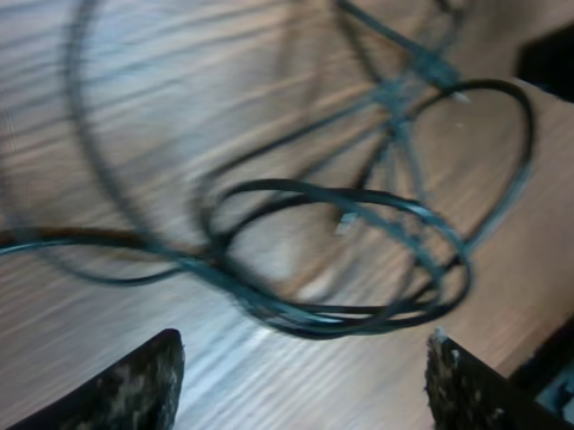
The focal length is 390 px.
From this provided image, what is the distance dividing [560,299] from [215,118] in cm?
33.5

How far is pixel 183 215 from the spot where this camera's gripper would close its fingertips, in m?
0.110

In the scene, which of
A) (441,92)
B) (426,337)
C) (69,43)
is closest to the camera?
(69,43)

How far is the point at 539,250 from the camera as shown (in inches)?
11.94

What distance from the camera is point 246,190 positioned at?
0.641ft

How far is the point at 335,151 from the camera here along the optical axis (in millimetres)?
211

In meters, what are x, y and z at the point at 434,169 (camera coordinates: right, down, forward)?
(0.094, -0.029, 0.242)

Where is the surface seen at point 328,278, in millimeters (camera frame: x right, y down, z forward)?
(24, 37, 226)

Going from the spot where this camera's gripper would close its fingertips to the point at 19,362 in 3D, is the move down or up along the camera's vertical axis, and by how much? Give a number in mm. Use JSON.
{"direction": "down", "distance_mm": 29}

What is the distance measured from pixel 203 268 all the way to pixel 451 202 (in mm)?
166

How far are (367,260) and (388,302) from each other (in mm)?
36

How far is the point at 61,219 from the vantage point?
166 mm

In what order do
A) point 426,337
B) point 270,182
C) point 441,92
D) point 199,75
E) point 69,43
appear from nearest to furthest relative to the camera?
point 69,43, point 199,75, point 270,182, point 441,92, point 426,337

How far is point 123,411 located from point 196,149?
0.427 ft

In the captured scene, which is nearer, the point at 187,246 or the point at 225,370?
the point at 187,246

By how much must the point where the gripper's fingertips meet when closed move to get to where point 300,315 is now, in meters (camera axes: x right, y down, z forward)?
(0.003, 0.022, 0.120)

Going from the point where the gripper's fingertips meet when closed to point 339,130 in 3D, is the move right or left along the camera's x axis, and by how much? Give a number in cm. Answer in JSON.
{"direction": "right", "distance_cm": 2.3}

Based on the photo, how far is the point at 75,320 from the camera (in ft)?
0.577

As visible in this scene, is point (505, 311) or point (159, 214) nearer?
point (159, 214)

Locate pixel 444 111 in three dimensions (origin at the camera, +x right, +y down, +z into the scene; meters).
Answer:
(0.098, -0.064, 0.236)

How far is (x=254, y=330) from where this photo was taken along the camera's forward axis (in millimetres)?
212

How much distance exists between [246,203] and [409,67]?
12.3 cm

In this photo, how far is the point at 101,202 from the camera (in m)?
0.171

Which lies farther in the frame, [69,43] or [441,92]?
[441,92]

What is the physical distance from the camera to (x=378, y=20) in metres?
0.206

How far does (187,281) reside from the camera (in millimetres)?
193

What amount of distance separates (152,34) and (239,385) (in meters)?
0.180
